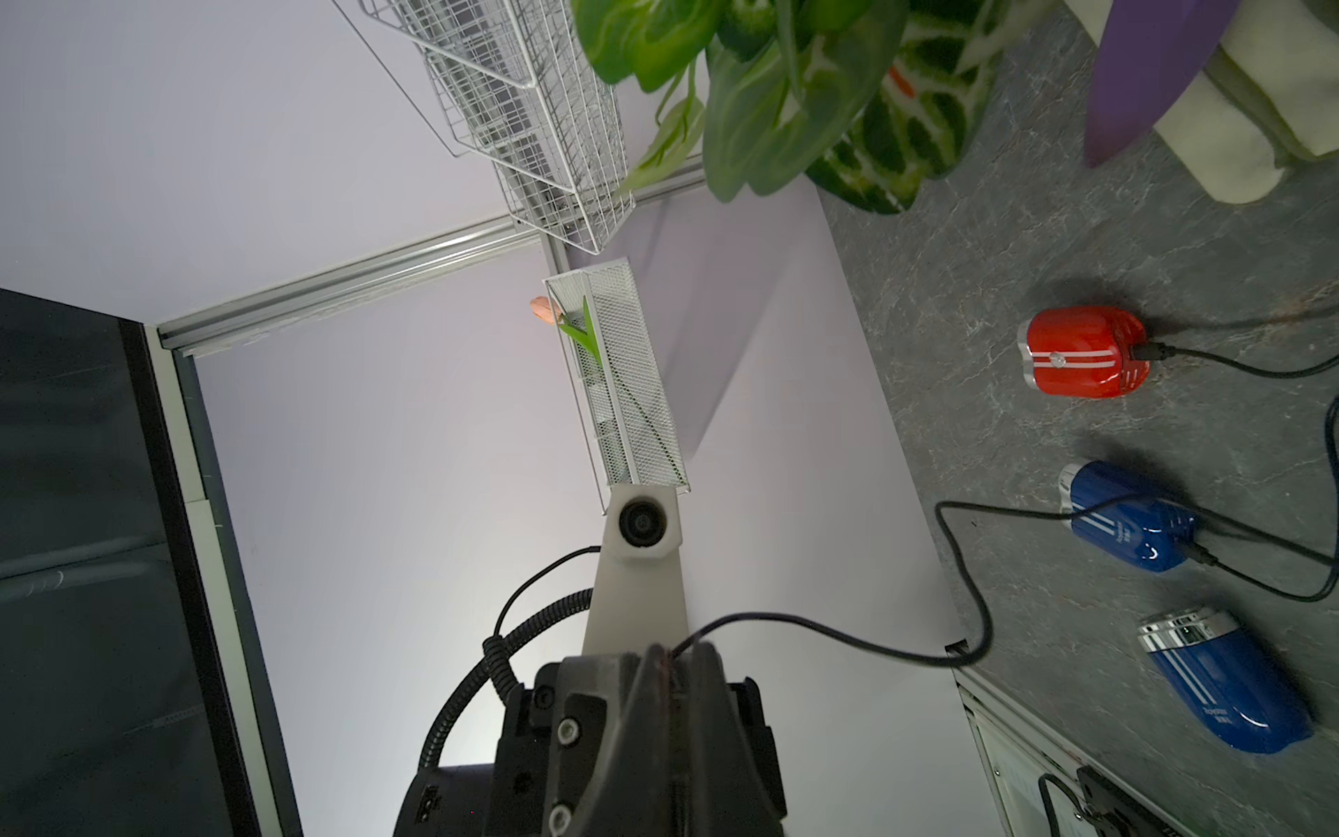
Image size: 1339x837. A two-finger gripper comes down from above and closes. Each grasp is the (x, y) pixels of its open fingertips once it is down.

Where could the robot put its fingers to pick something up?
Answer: [[1105, 282], [1121, 406]]

